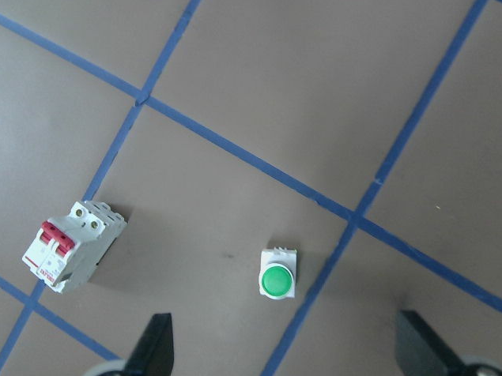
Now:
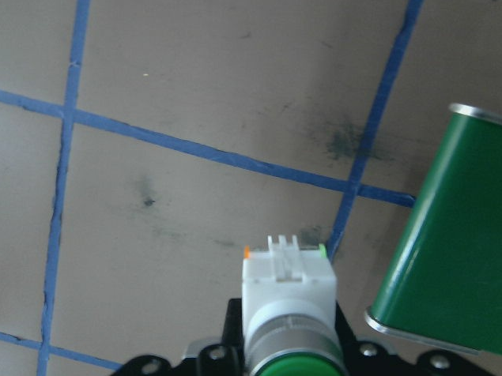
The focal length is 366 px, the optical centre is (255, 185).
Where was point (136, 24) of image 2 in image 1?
[444, 166]
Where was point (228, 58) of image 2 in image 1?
out of view
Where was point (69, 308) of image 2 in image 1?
out of view
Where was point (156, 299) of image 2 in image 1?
out of view
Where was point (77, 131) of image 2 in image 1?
[357, 236]
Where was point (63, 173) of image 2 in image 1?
[328, 268]
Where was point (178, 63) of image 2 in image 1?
[471, 206]
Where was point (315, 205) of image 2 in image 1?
out of view
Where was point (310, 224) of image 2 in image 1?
out of view
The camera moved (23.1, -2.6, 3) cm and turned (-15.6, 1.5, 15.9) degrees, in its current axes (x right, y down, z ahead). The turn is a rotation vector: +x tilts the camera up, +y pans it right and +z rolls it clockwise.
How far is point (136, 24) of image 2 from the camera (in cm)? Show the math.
In image 1: (444, 166)
Lens distortion: small
Corrected for the turn = (444, 166) rotated by (15.6, -1.5, -15.9) degrees = (418, 10)
Disparity in x = 418 - 136 = 282 px
Pixels from centre = 418 - 255 = 163 px
Depth = (focal length * move right - pixels from centre * move ahead) / disparity = (366 * 23.1 - 163 * 3) / 282 = (8454.6 - 489) / 282 = 7965.6 / 282 = 28.2 cm
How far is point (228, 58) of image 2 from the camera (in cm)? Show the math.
In image 1: out of view, so can't triangulate
Depth ≈ 28.4 cm
